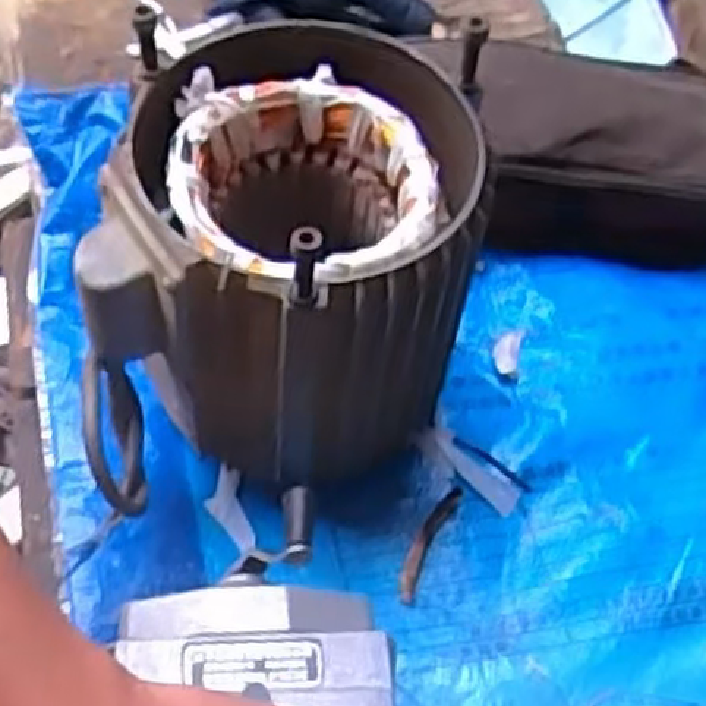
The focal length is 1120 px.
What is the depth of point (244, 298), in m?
0.469
